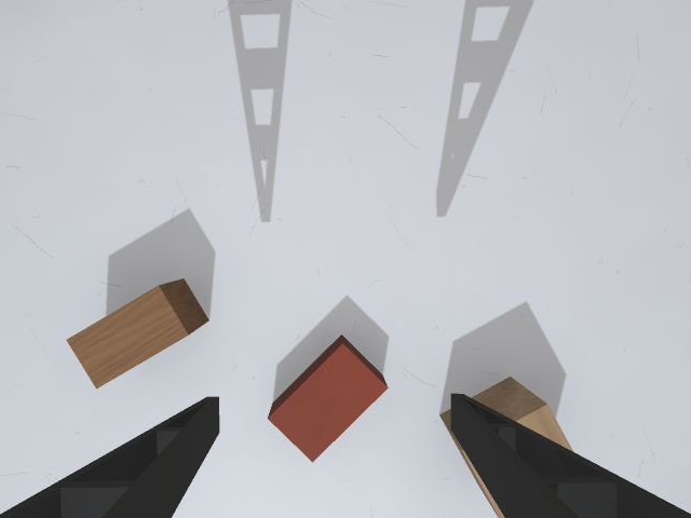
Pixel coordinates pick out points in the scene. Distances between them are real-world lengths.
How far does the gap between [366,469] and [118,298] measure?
14.3 cm

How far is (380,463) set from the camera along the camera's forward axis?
0.694 feet

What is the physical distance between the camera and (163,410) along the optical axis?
20.6 centimetres

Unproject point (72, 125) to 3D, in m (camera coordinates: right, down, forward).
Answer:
(-0.126, -0.062, 0.198)

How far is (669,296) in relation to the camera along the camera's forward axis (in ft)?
0.702

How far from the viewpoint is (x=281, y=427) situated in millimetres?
190

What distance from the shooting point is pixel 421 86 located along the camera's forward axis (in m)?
0.204

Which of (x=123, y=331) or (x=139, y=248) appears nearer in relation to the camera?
(x=123, y=331)

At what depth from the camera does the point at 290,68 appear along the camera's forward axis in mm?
201

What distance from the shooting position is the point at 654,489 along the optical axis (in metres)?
0.218

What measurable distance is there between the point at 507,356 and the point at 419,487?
0.247ft

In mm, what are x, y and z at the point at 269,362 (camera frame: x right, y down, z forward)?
(-36, 49, 207)

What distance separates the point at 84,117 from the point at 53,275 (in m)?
0.075

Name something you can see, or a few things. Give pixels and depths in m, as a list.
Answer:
- block (327,398): 0.190 m

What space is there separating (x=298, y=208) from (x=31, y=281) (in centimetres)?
13.0

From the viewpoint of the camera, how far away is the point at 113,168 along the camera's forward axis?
20.0 cm
